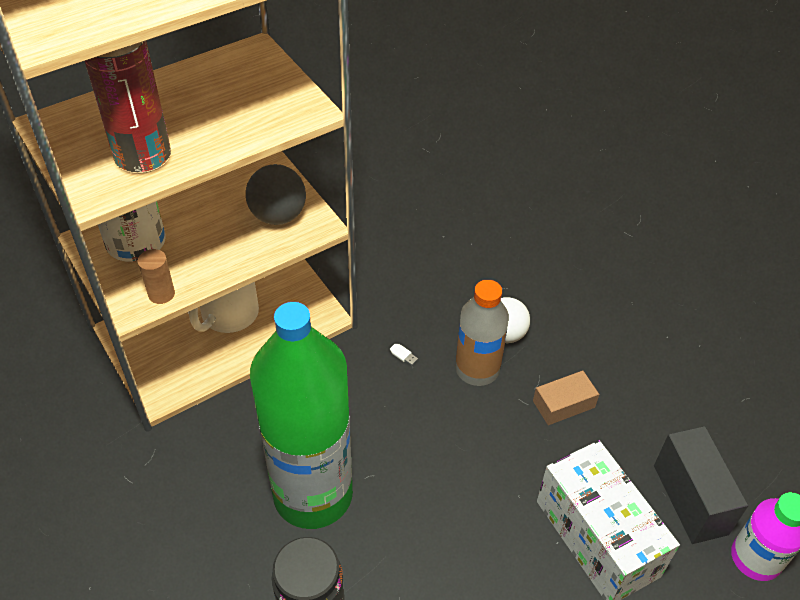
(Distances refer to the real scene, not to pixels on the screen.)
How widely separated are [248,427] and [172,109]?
37.4 centimetres

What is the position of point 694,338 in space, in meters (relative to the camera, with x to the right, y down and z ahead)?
(0.372, 0.049, 1.154)

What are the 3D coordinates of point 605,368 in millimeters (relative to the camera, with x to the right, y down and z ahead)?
(252, 84, 1122)

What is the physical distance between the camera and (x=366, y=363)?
1.121 metres

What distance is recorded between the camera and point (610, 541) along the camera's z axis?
2.925ft

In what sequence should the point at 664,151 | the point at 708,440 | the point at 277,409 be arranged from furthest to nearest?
1. the point at 664,151
2. the point at 708,440
3. the point at 277,409

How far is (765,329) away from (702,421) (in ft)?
0.580

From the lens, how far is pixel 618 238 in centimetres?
126.4

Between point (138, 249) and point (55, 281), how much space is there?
0.284 m

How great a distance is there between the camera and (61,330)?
1145 millimetres

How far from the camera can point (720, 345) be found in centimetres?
114.8

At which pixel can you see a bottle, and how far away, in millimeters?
(482,335), 1027 millimeters

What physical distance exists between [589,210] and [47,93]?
0.862 meters

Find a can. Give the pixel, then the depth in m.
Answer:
[130,108], 0.783 m

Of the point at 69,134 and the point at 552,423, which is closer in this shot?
the point at 69,134

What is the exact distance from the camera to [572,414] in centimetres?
107.3

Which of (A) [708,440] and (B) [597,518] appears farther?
(A) [708,440]

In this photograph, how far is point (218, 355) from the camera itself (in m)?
1.114

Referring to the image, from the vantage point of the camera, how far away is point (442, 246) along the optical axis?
49.15 inches
